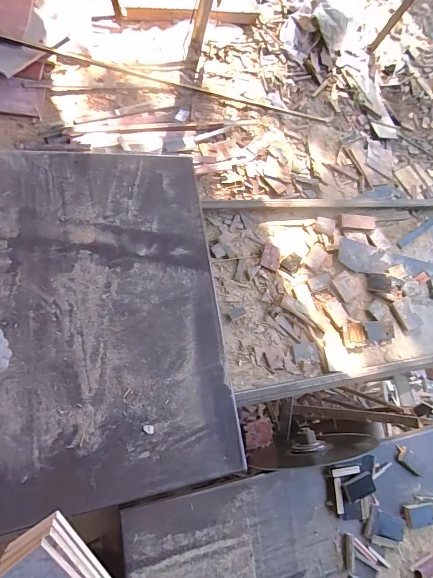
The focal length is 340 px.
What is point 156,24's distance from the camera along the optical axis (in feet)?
6.516

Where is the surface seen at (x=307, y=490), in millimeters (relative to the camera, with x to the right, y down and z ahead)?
(183, 404, 675)

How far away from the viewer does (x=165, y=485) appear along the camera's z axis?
0.606 m

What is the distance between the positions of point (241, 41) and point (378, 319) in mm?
2106

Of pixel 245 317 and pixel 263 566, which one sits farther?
pixel 245 317

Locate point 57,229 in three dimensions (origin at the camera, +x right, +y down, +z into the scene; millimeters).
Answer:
(-334, -125, 705)

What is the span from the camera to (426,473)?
75.8 cm

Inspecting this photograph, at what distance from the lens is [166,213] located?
30.94 inches

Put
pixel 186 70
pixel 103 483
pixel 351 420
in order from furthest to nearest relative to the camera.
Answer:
pixel 186 70, pixel 351 420, pixel 103 483

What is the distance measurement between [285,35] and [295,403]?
2.510 m

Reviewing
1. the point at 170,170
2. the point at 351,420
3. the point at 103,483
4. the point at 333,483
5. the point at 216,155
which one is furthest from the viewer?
the point at 216,155

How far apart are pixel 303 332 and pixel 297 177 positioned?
51.45 inches

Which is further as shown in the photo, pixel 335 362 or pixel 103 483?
pixel 335 362

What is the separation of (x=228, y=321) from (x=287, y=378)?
0.191 meters

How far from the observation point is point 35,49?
1.671 m

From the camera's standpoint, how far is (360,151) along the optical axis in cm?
223.9

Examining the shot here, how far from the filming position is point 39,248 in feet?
2.239

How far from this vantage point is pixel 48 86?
1707mm

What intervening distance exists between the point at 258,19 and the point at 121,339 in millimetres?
2555

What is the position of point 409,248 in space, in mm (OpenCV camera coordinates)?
(616, -128, 1070)

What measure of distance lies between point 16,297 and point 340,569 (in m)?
0.811

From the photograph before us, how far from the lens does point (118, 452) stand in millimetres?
602
